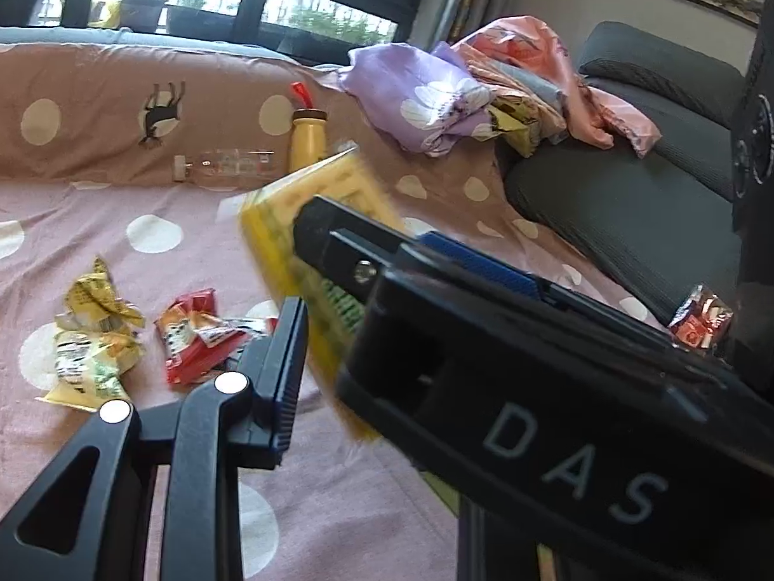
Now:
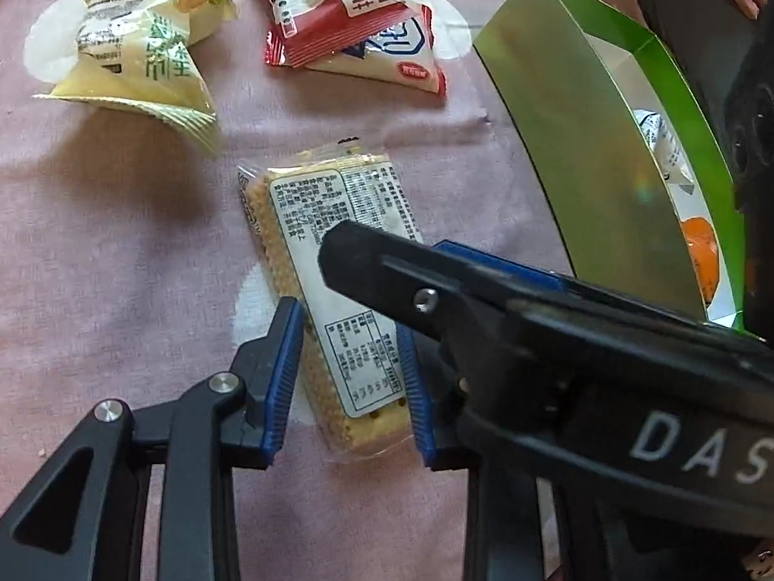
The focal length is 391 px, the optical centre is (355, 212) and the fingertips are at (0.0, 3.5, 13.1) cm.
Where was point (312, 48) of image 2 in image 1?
[191, 371]
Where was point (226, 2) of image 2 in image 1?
[138, 345]
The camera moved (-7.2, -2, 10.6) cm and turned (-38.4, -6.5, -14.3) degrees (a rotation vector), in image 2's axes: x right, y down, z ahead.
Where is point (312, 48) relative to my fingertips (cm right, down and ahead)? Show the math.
In image 1: (191, 371)
Lens distortion: too large to triangulate
Estimated depth ≈ 16.1 cm
Right of the camera ≈ -1.9 cm
Down from the camera ≈ -7.2 cm
From the fingertips = (right, down, depth) − fingertips = (-1.9, -7.2, 16.1) − (0.0, 3.5, 13.1) = (-1.9, -10.7, 3.0) cm
Between the fingers? no
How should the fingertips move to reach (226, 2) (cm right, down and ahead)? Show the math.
In image 1: (138, 345)
Lens distortion: too large to triangulate
Estimated depth ≈ 15.4 cm
Right of the camera ≈ -5.9 cm
Down from the camera ≈ -9.7 cm
From the fingertips = (right, down, depth) − fingertips = (-5.9, -9.7, 15.4) − (0.0, 3.5, 13.1) = (-5.9, -13.2, 2.3) cm
Between the fingers? no
